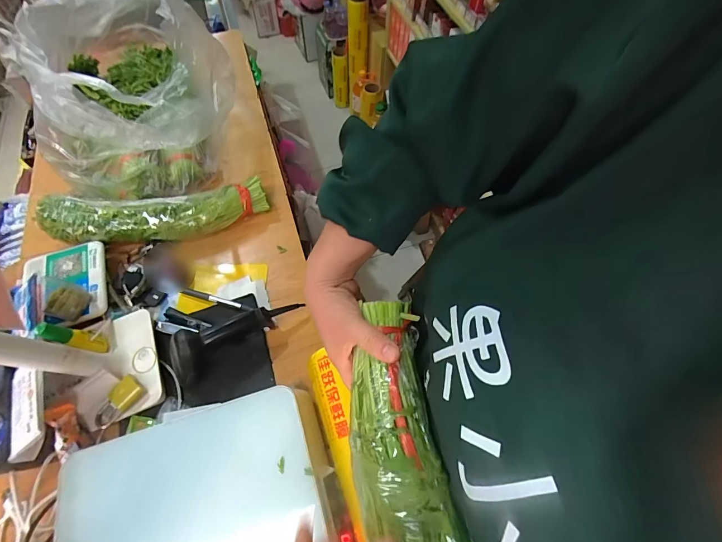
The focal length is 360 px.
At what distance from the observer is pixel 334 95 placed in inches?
78.50

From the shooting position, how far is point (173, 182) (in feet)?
2.03

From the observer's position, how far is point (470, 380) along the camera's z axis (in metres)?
0.24

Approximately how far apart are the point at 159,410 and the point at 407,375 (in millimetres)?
378

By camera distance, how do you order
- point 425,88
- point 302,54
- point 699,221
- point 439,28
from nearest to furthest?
1. point 699,221
2. point 425,88
3. point 439,28
4. point 302,54

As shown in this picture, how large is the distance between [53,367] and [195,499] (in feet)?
0.76

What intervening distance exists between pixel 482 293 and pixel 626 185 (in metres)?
0.10

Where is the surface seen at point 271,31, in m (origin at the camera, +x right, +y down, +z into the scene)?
(-0.563, -1.508, 2.201)

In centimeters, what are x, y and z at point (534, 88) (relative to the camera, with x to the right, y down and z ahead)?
(10.4, -11.0, 21.2)

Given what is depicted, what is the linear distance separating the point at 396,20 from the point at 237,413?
1653mm

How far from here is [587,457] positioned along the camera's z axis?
18.0 cm

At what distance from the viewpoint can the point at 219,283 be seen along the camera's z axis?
0.59 meters

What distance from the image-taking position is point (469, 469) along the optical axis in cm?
22.9

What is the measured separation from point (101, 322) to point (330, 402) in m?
0.37

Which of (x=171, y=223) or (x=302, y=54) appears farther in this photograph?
(x=302, y=54)

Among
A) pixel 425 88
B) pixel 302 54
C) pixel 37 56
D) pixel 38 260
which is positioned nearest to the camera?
pixel 425 88

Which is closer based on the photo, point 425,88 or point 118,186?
point 425,88

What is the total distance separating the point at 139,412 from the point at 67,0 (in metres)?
0.68

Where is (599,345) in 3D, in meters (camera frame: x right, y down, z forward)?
(0.121, 0.037, 0.182)

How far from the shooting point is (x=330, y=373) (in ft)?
1.45

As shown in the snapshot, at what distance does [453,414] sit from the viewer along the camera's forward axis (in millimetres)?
244

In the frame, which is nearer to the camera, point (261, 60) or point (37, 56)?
point (37, 56)

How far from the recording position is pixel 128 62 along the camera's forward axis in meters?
0.71
